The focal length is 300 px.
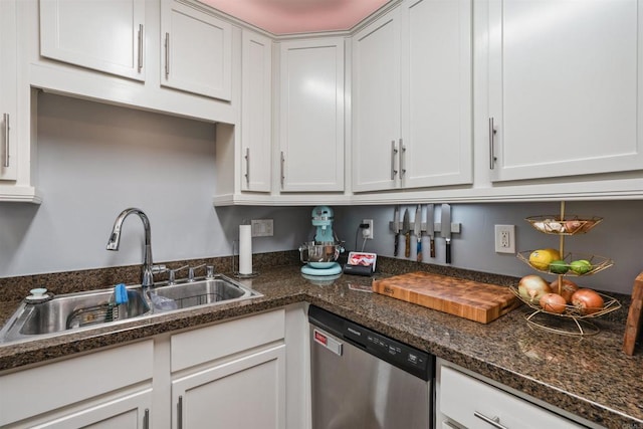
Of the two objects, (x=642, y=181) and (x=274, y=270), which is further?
(x=274, y=270)

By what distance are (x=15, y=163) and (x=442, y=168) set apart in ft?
5.08

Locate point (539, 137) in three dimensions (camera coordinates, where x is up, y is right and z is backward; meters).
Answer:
(0.24, 0.67, -0.94)

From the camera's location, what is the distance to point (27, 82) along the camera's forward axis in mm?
1061

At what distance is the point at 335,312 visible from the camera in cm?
119

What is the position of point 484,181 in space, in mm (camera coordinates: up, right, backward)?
(119, 588, -1086)

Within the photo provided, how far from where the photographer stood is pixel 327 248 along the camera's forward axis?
5.55 ft

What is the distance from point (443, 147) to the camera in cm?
120

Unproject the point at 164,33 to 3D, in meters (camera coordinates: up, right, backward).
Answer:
(0.79, -0.69, -1.32)

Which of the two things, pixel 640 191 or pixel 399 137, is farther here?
pixel 399 137

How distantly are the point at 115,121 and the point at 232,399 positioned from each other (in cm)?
137

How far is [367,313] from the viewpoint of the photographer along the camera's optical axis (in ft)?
3.51

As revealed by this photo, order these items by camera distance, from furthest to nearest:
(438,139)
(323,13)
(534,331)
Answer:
(323,13)
(438,139)
(534,331)

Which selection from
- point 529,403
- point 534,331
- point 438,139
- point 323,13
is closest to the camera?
point 529,403

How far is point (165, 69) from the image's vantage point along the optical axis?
1.32 metres

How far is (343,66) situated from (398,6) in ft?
1.24

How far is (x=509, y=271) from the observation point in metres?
1.27

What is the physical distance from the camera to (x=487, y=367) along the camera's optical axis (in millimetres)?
719

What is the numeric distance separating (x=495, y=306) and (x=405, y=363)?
359 mm

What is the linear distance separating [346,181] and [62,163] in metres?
1.32

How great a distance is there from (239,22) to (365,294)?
1466 mm

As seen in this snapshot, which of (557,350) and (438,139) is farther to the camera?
(438,139)

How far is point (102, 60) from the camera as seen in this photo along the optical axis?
118 cm
